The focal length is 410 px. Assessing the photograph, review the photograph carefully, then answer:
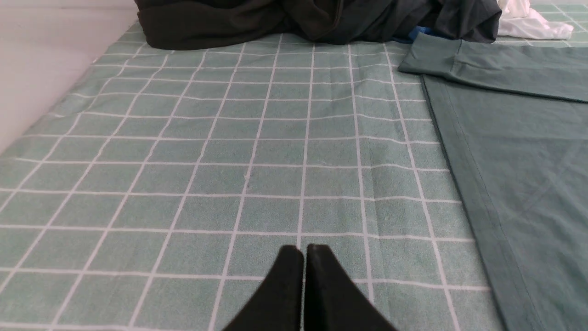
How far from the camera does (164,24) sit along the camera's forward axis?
1.822ft

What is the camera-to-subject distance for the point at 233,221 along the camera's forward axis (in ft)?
1.026

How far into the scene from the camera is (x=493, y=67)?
1.621 feet

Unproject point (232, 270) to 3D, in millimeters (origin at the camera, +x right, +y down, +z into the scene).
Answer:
(-42, 67, 278)

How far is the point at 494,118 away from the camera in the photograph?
0.411 m

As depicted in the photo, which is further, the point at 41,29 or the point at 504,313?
the point at 41,29

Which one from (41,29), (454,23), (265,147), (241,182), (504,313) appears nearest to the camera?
(504,313)

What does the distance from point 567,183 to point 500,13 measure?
29.6 cm

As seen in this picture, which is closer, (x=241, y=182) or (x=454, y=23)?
(x=241, y=182)

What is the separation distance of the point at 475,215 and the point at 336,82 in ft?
0.775

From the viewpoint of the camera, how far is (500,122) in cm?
40.6

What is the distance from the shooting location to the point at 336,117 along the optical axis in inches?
16.62

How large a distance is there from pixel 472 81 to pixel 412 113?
3.77 inches

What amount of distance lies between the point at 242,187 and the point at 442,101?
23.8 cm

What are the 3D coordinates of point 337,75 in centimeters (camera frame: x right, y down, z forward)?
(5.1, -11.5, 49.8)

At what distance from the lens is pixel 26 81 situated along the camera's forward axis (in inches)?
20.76

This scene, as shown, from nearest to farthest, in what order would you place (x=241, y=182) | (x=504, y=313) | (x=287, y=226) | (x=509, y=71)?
(x=504, y=313), (x=287, y=226), (x=241, y=182), (x=509, y=71)

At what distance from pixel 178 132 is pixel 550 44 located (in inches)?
19.33

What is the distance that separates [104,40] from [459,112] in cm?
52.1

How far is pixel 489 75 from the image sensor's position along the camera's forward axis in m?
0.475

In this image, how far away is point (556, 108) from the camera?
1.391 ft

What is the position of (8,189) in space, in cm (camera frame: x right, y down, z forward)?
(-24.2, 1.6, 35.1)

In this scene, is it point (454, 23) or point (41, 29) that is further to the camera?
point (41, 29)
